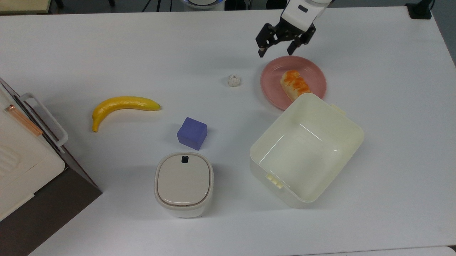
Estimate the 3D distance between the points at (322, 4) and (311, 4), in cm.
2.3
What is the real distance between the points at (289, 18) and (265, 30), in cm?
10.5
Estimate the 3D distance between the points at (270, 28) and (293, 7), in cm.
10.1
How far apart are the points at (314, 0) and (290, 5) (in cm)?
5.1
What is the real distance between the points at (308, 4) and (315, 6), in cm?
1.6
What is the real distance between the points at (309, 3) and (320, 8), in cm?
2.6
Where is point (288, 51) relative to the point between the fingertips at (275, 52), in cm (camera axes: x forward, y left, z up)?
1.5, -4.0, 0.7
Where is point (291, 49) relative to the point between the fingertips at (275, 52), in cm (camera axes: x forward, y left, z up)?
0.0, -4.6, 0.8
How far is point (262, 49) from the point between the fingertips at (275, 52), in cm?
5.9
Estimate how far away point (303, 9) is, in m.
0.674
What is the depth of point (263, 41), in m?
0.791
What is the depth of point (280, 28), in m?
0.773
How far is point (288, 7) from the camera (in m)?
0.671
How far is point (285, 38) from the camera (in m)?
0.793
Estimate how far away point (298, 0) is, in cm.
67.6
